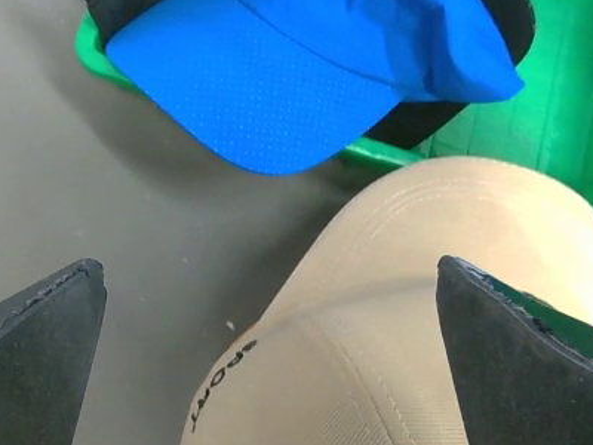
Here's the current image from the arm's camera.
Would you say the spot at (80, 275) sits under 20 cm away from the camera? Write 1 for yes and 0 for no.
1

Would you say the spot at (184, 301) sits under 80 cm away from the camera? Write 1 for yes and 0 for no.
1

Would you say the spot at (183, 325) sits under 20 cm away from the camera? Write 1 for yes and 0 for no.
0

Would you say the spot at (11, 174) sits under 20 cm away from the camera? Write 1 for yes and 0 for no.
0

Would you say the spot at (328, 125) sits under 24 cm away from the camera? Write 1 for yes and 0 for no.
0

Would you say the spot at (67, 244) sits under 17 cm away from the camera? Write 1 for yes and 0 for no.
0

